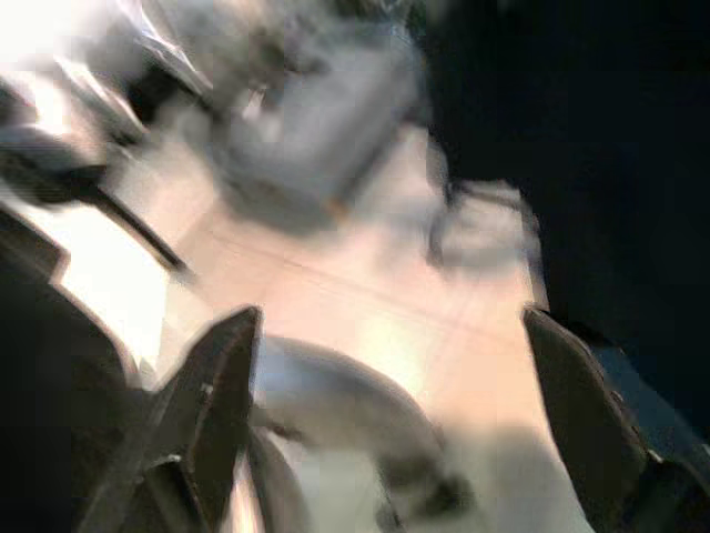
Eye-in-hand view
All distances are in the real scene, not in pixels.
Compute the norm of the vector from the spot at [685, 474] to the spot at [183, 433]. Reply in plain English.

Taking depth into account, the spot at [685, 474] and the spot at [183, 433] are 0.074 metres apart.

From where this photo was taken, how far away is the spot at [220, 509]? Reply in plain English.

The spot at [220, 509] lies at roughly 0.071 metres from the camera.

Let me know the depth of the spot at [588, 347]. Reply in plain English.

The range from the camera to the spot at [588, 347] is 0.086 metres.

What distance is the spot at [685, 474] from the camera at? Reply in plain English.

From where the picture was taken, the spot at [685, 474] is about 0.065 metres away.

